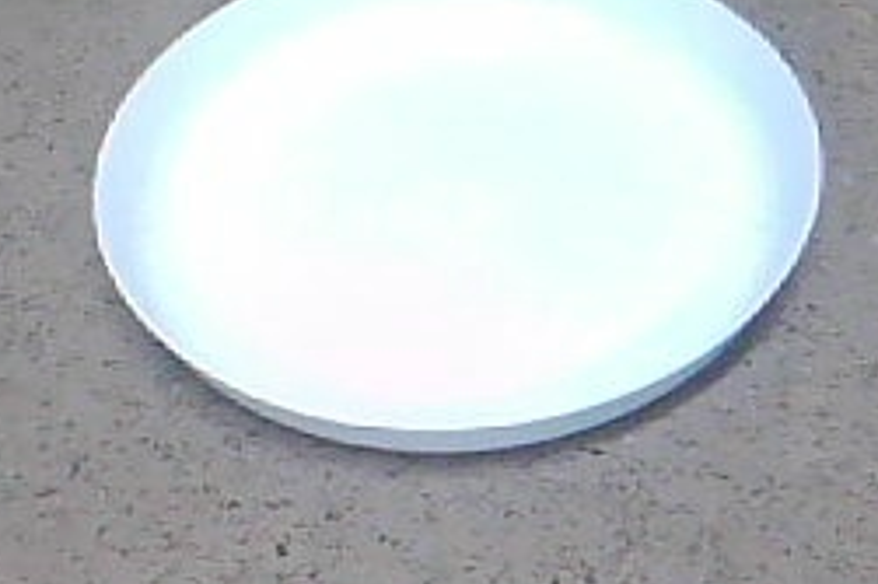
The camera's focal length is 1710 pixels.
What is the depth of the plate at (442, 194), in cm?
43.0
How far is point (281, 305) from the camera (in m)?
0.429
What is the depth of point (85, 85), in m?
0.501
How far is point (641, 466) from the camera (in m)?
0.392
